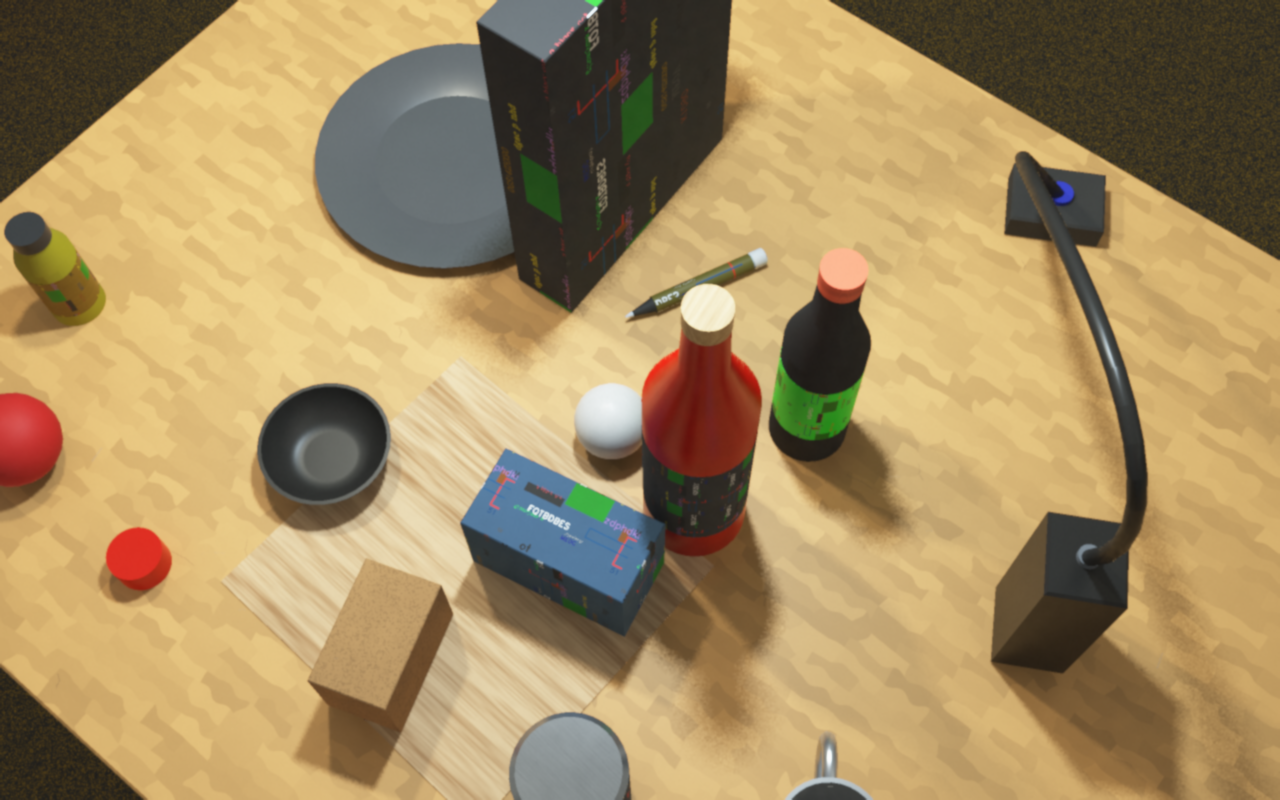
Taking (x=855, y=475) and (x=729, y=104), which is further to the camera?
(x=729, y=104)

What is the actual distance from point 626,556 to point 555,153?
0.899 feet

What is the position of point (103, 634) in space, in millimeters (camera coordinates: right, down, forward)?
(-387, 169, 1008)

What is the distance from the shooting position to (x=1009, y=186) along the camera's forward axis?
3.801 feet

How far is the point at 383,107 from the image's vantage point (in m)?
1.203

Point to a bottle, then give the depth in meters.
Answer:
(700, 430), 0.850 meters

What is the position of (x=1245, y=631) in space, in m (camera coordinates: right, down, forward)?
(0.434, 0.166, 1.002)

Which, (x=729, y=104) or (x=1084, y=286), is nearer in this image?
(x=1084, y=286)

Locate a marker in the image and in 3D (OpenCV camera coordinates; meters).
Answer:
(706, 277), at (0.053, -0.098, 1.119)

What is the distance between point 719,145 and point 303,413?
0.416 metres

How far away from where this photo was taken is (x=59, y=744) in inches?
65.13

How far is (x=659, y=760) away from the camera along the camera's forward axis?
966 millimetres

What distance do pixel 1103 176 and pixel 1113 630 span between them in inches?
14.86

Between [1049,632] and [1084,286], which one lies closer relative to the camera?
[1084,286]

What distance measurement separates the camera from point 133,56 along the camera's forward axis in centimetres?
210.8

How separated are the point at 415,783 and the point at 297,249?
450mm

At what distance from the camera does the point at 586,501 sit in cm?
96.4

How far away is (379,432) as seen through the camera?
1057 millimetres

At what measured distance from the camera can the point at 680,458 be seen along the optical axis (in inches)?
34.42
